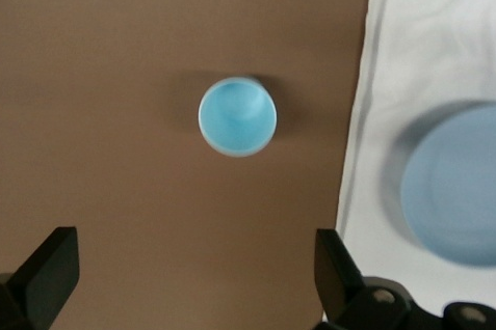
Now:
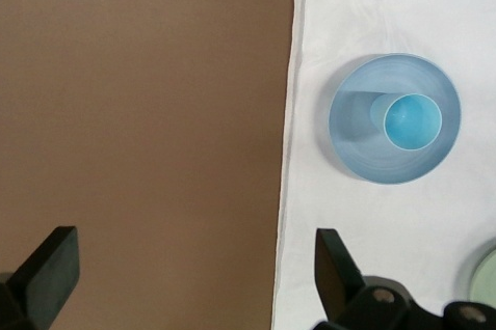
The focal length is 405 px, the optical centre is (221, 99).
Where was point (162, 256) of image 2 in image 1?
[184, 322]
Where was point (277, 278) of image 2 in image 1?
out of view
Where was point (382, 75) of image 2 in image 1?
[479, 128]
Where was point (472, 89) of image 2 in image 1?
out of view
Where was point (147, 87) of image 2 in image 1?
[170, 128]
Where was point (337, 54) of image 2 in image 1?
[419, 97]
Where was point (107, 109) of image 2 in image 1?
[121, 151]
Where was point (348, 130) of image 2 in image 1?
[427, 195]
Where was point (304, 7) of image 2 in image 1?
[379, 35]
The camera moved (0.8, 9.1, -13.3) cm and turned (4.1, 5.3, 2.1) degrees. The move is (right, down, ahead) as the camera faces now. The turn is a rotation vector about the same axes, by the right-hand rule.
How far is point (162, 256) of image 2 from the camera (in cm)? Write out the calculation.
In image 1: (184, 322)
Lens distortion: small
With the camera's turn undone = (184, 322) rotated by (-4.1, -5.3, -2.1) degrees = (153, 366)
Parallax in y = 366 - 256 = 110 px
Pixels from centre = 366 - 99 = 267 px
Depth = (focal length * move down - pixels from centre * move ahead) / parallax = (405 * 9.1 - 267 * (-13.3)) / 110 = (3685.5 - (-3551.1)) / 110 = 7236.6 / 110 = 65.8 cm
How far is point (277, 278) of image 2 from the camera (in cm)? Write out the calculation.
In image 1: out of view, so can't triangulate
Depth ~ 65.3 cm
